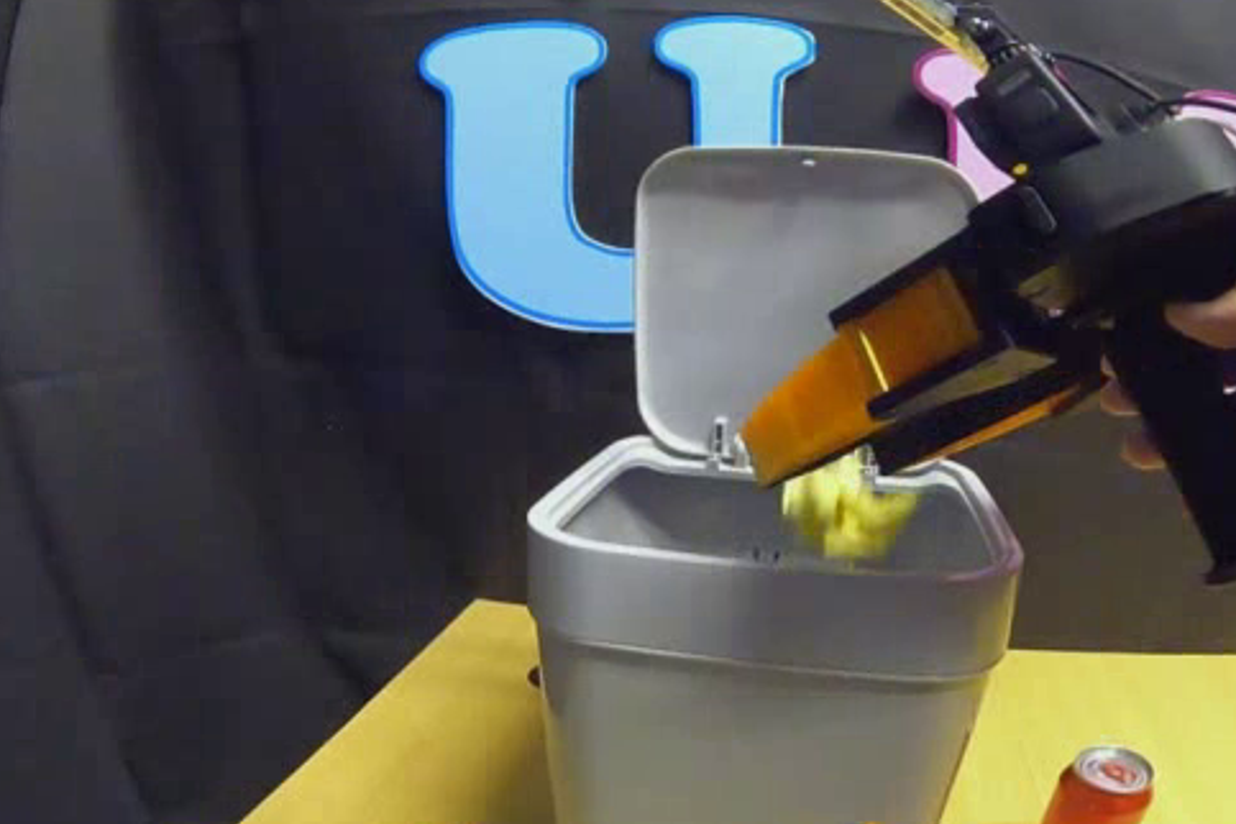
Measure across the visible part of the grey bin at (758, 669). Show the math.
Actual span: about 19.4 cm
Edge pixels: (528, 565), (1019, 565)
Apparent span = 1019 - 528 = 491 px
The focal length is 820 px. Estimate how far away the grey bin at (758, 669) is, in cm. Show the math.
Depth = focal length * actual span / apparent span = 820 * 19.4 / 491 = 32.4 cm
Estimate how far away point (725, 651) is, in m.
0.312
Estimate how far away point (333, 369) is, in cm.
75.3
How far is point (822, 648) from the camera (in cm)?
30.3
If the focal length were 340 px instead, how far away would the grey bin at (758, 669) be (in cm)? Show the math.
Depth = focal length * actual span / apparent span = 340 * 19.4 / 491 = 13.4 cm
